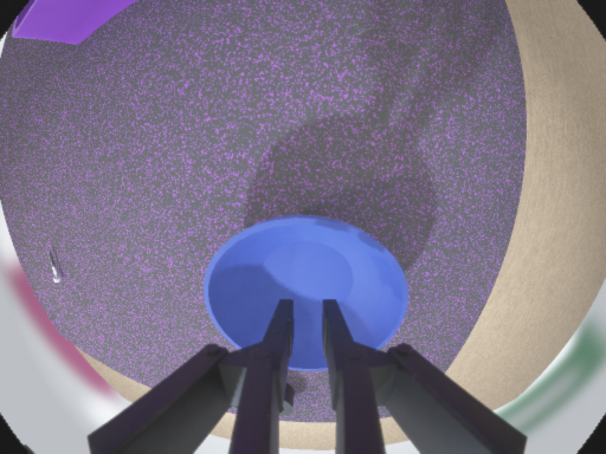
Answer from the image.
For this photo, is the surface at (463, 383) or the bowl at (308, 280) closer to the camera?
bowl at (308, 280)

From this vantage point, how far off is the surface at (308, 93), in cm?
10.4

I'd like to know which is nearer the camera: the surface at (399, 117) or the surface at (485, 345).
surface at (399, 117)

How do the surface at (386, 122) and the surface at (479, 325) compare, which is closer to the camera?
surface at (386, 122)

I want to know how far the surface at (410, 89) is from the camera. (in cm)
9.8

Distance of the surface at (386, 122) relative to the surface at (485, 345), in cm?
202.7

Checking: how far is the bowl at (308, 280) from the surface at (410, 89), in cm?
13.5

